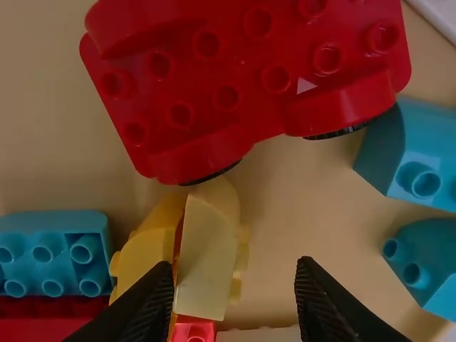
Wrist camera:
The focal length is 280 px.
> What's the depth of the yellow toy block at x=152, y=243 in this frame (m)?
0.099 metres
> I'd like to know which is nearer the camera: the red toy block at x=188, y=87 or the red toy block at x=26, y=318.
The red toy block at x=188, y=87
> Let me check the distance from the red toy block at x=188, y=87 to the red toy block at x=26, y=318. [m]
0.115 metres
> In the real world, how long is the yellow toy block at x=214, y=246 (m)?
0.053 metres
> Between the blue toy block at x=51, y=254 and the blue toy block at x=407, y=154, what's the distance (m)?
0.135 metres
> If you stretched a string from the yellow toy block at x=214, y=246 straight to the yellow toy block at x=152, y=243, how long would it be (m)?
0.022 metres
